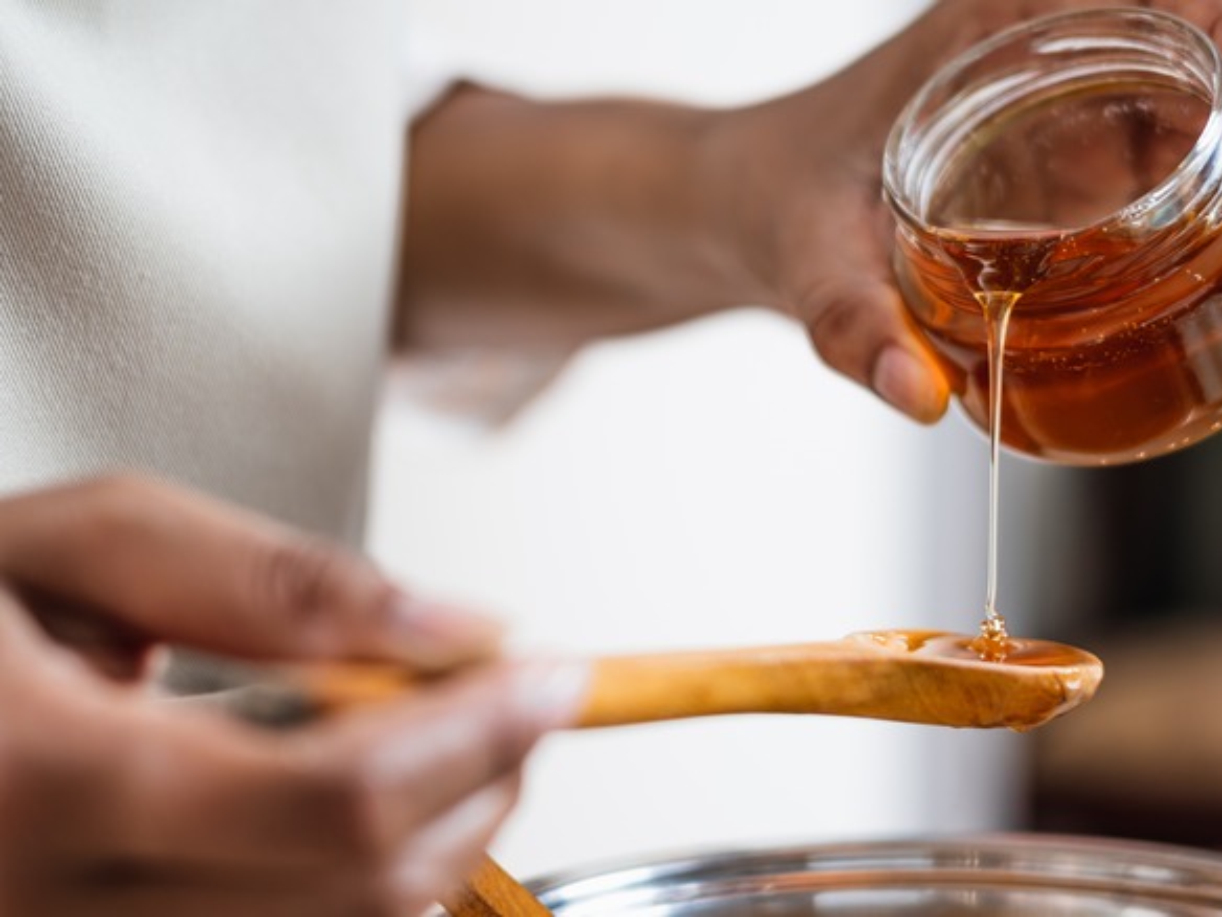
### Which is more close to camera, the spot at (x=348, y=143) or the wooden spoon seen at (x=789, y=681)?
the wooden spoon seen at (x=789, y=681)

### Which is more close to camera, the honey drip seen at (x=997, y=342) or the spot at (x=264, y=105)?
the honey drip seen at (x=997, y=342)

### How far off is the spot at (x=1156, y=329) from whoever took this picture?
approx. 55.7 cm

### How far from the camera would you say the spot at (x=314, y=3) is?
approx. 70.9 cm

